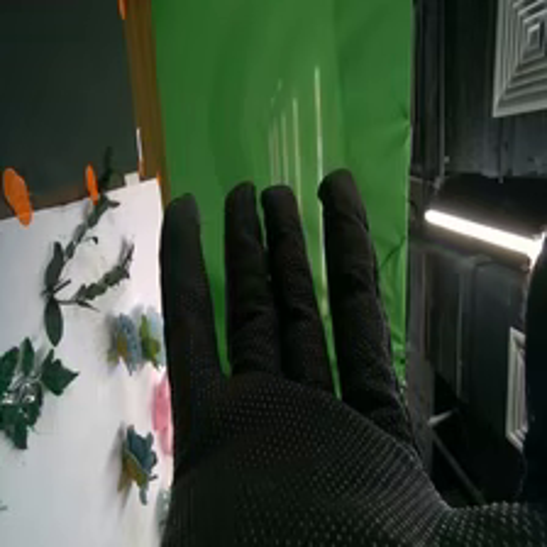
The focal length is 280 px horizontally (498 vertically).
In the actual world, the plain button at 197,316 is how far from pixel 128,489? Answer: I don't see any plain button in this image.
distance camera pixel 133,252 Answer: Close to 34.8 centimeters.
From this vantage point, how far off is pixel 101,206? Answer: It's 28.7 centimeters away.
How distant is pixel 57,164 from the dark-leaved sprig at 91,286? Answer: Around 6.7 centimeters.
